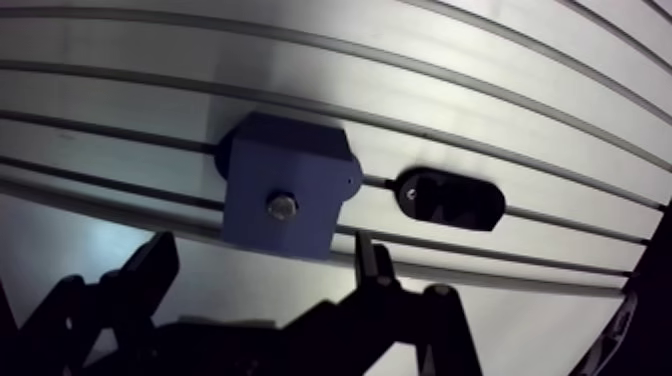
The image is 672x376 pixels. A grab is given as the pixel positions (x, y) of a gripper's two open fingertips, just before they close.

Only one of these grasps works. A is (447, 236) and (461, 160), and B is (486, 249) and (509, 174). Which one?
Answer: A

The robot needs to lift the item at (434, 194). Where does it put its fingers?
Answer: [[447, 228], [458, 169]]

